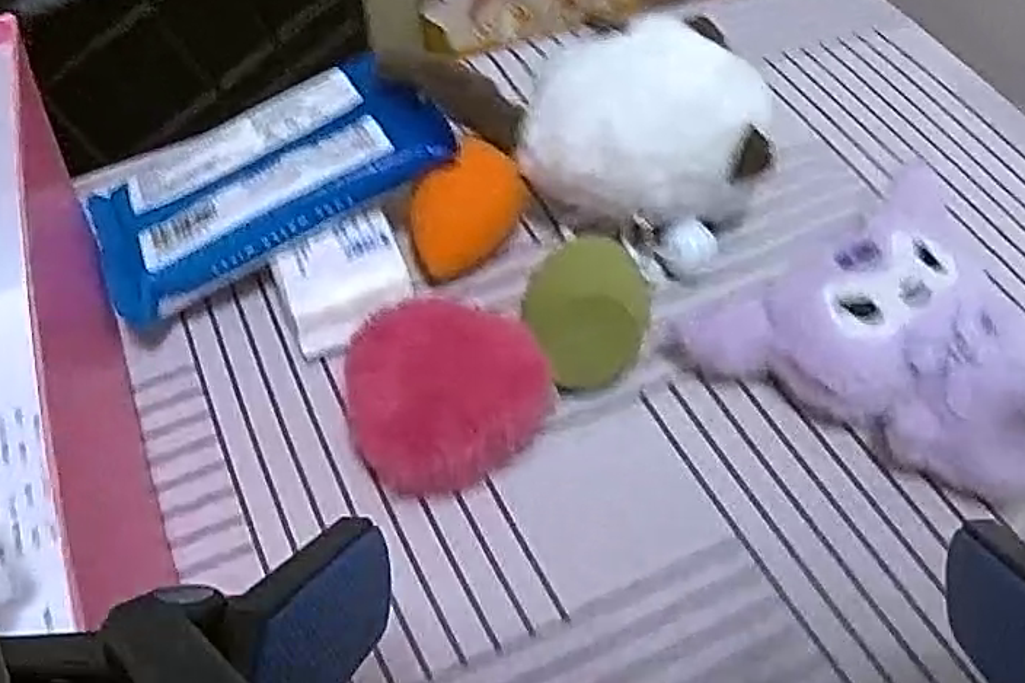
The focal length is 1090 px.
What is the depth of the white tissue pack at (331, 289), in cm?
35.2
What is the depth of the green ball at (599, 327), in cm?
32.5
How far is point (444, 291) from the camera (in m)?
0.356
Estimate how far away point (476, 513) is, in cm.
29.8
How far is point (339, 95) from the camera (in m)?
0.366
